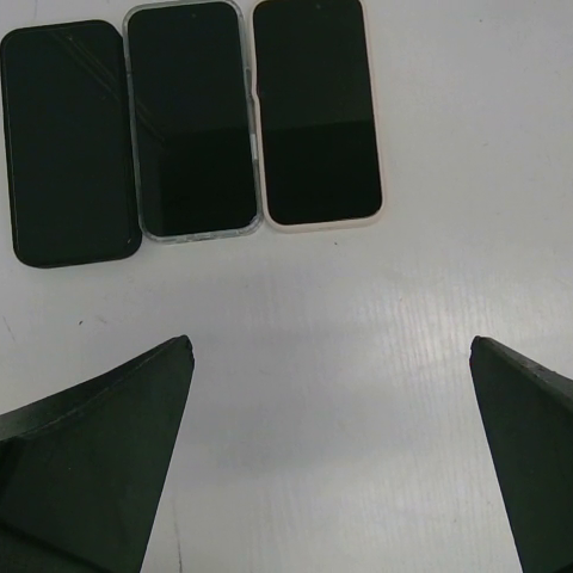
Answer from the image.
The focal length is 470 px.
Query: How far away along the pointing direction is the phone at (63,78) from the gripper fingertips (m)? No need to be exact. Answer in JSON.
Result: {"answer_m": 0.20}
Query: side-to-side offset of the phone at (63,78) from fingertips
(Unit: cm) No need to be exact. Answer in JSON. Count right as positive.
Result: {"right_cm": -17}
